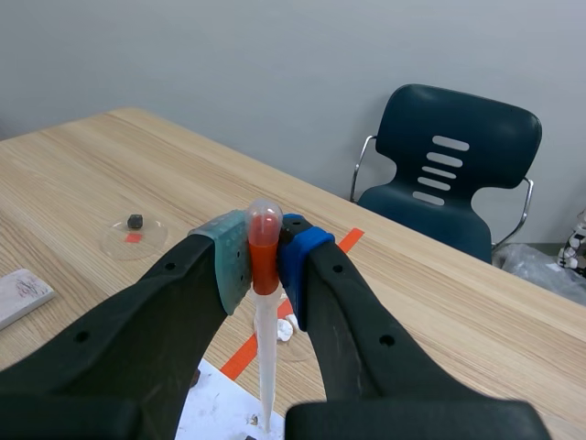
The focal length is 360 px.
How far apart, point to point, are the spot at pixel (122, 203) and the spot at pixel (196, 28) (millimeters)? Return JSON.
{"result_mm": 629}

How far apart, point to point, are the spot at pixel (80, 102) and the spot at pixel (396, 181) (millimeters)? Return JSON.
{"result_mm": 1039}

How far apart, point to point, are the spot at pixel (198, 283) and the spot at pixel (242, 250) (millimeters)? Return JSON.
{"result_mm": 21}

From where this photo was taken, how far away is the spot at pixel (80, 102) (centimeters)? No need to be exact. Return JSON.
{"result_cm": 107}

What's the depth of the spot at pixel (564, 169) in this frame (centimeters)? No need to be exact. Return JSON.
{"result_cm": 138}

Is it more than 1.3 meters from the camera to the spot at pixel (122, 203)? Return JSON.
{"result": false}

